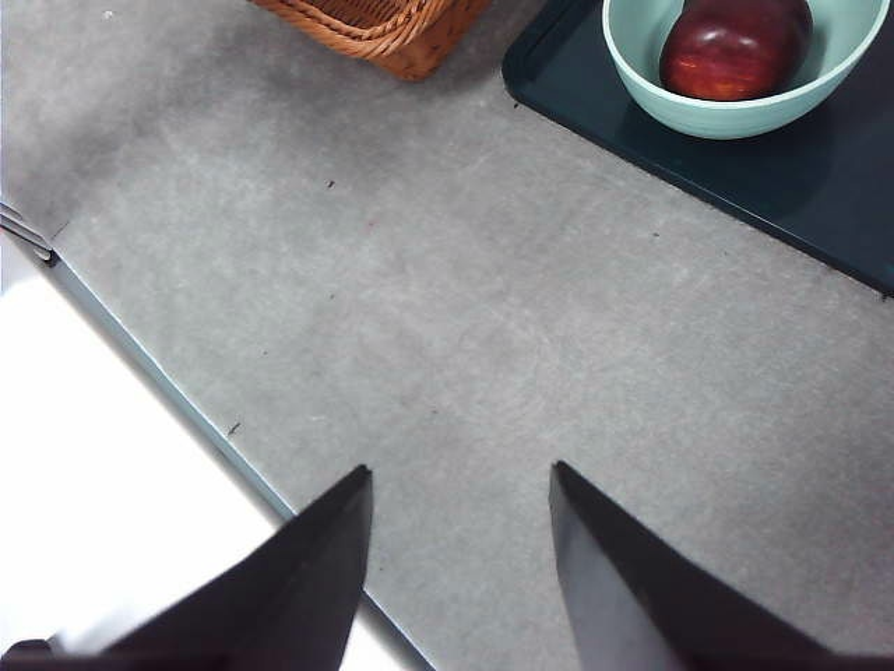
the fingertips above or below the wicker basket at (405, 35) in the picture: below
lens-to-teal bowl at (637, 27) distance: 0.318 m
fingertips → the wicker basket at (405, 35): 0.284 m
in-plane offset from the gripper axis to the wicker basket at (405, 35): left by 0.028 m / up by 0.098 m
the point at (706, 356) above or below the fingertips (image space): above
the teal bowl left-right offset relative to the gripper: right by 0.090 m
